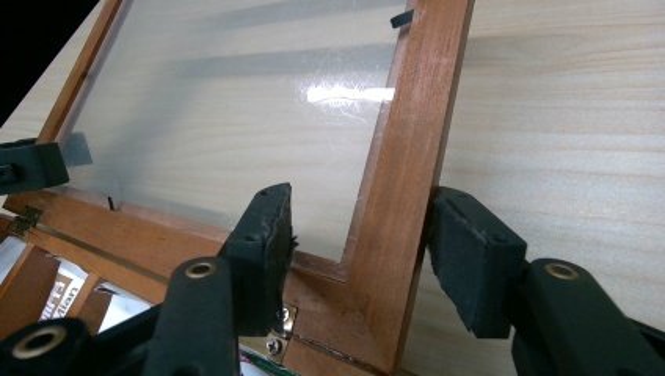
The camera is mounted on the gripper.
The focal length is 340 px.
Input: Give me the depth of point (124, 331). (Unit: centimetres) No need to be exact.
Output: 6 centimetres.
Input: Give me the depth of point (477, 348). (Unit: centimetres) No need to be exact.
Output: 12 centimetres.
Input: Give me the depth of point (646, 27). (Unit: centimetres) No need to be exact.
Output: 15 centimetres.
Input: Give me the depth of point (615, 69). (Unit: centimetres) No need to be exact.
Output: 14 centimetres.
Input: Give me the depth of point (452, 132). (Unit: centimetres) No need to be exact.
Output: 16 centimetres.
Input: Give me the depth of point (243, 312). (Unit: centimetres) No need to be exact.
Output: 7 centimetres.
